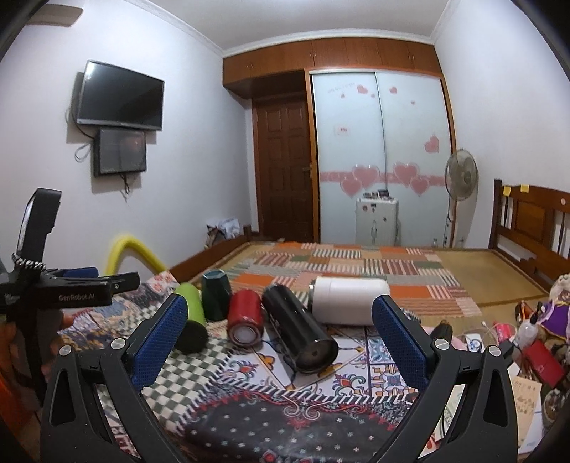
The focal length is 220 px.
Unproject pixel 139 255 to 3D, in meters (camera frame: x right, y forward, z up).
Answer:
(-0.961, 1.298, -0.132)

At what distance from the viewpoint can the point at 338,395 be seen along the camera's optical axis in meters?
0.212

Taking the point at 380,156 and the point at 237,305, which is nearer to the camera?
the point at 237,305

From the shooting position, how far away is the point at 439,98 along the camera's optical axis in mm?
1479

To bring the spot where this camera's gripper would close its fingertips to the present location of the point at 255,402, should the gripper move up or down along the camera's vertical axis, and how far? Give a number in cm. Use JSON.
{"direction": "down", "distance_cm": 16.3}

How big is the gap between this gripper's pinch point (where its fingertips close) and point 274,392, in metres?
0.185

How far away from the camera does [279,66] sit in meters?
1.890

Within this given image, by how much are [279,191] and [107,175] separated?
2.221 metres

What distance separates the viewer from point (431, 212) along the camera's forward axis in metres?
1.844

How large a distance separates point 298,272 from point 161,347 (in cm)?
98.8

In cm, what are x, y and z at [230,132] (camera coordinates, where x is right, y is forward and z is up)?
(-58.8, 243.6, 126.2)

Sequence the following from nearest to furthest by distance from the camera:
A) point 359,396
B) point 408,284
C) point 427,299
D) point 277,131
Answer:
point 359,396, point 427,299, point 408,284, point 277,131

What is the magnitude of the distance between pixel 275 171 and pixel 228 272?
6.912ft

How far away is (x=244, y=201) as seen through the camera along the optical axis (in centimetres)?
288.1

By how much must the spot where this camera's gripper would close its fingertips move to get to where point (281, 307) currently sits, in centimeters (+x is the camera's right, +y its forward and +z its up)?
(0.3, 20.4, -7.5)

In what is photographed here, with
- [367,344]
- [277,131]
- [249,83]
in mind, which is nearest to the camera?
[367,344]

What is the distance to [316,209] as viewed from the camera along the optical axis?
222.9 centimetres

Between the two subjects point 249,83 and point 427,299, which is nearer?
point 427,299

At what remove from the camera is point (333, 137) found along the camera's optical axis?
200.9 centimetres

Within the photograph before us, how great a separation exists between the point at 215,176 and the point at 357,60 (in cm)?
200.0

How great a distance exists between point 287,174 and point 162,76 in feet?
6.513

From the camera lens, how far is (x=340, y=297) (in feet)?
1.091

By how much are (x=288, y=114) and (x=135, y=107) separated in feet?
6.777

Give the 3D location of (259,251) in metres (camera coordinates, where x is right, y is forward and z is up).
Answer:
(-0.119, 1.378, -0.100)

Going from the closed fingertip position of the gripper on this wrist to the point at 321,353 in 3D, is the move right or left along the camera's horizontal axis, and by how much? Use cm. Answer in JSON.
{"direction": "right", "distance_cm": 5.4}

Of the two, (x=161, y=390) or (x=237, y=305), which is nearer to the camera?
(x=161, y=390)

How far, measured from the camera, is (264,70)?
1.951 m
